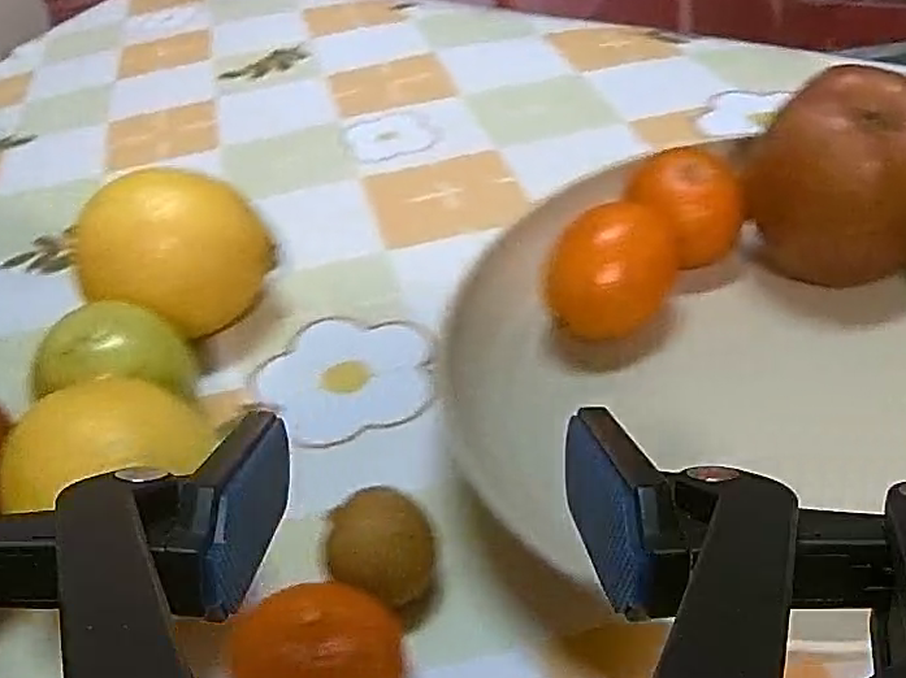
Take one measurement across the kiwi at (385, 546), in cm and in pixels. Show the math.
True size ≈ 2.7 cm
Opposite edges: (330, 513), (436, 576)
Apparent size = sqrt((436 - 330)^2 + (576 - 513)^2) = 123 px
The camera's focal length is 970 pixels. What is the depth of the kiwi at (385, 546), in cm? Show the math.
Distance = focal length * true size / apparent size = 970 * 2.7 / 123 = 21.3 cm
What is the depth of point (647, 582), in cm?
9.9
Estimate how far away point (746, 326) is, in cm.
26.6
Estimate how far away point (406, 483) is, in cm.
24.5
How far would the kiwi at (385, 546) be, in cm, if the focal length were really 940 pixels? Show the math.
Distance = focal length * true size / apparent size = 940 * 2.7 / 123 = 20.6 cm
